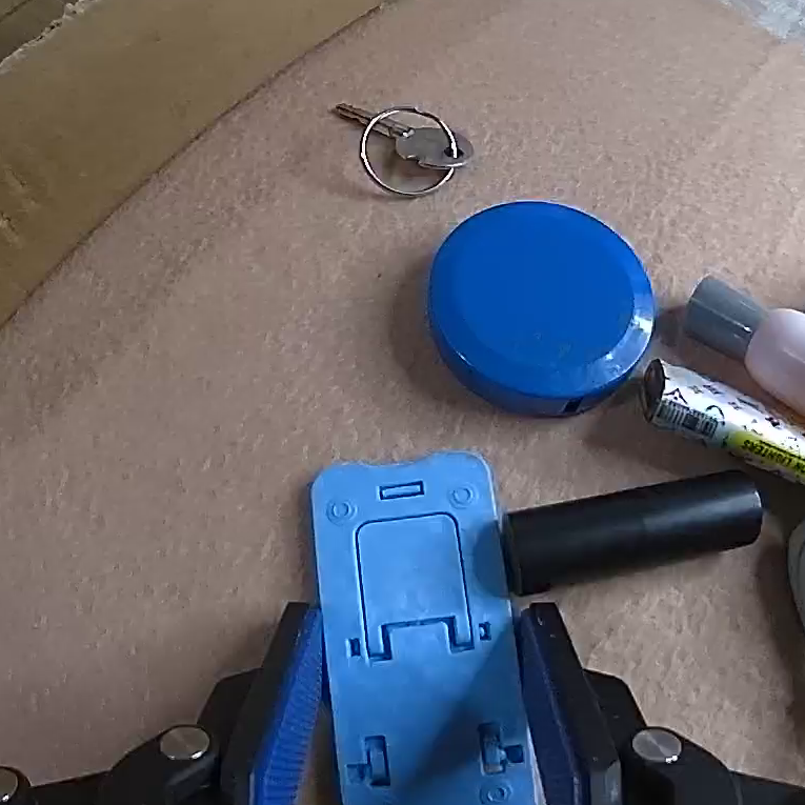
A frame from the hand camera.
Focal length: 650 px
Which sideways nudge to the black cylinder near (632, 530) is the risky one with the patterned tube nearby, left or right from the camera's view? Right.
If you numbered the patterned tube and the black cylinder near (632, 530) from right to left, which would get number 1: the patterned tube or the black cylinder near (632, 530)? The patterned tube.
